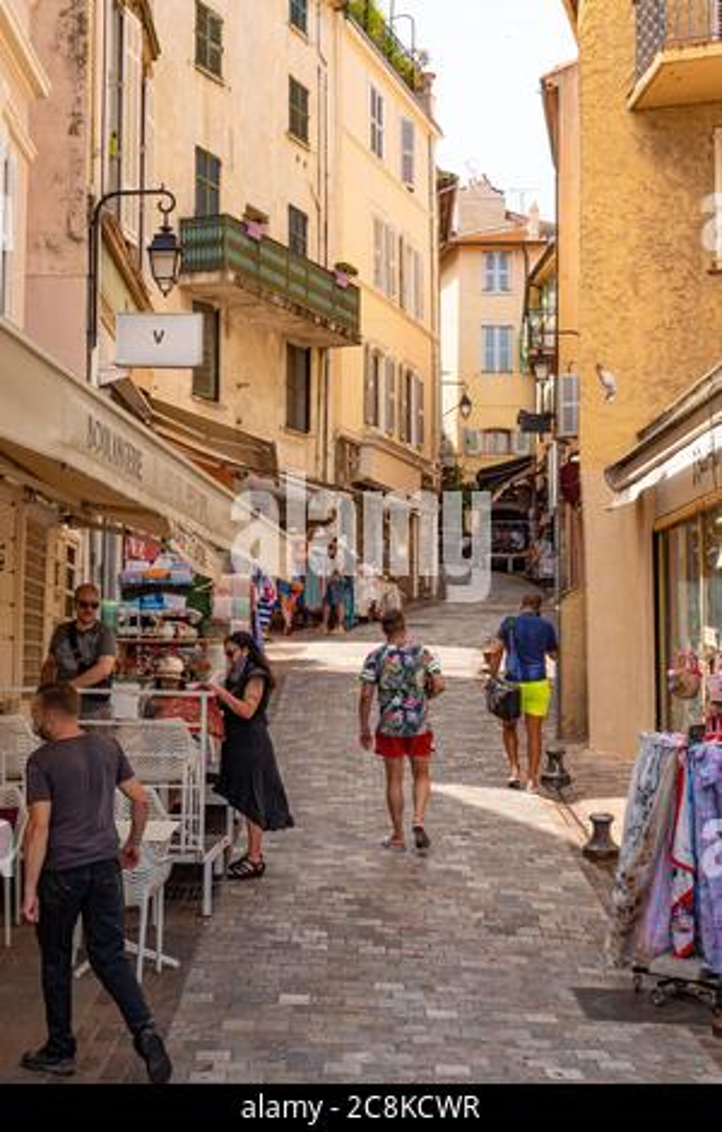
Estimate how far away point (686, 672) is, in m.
7.594
